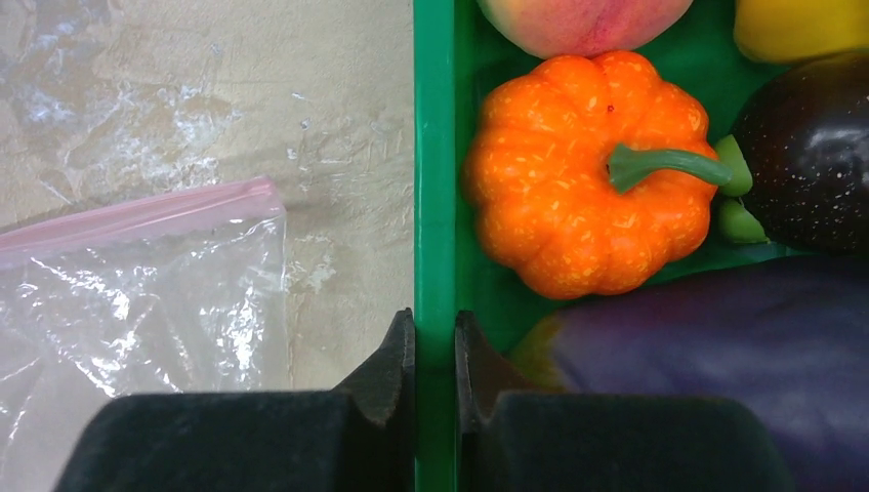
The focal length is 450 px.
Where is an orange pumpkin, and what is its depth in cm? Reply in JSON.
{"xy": [574, 174], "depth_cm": 13.6}
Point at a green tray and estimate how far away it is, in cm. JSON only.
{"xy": [433, 154], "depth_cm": 12.2}
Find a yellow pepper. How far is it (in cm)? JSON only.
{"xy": [799, 26], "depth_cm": 13.7}
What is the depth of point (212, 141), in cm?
20.0
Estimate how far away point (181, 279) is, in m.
0.203
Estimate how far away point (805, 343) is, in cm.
12.1
